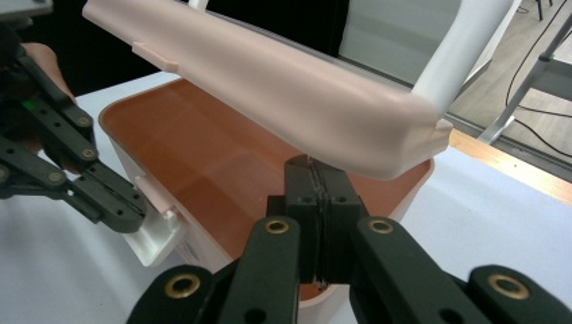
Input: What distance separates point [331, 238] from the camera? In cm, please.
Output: 8 cm
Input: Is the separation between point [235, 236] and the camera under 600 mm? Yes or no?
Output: yes
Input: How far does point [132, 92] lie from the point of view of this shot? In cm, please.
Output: 48 cm
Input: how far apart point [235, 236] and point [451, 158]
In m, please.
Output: 0.30 m
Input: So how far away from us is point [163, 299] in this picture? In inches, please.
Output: 2 in
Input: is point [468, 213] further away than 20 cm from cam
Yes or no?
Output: yes
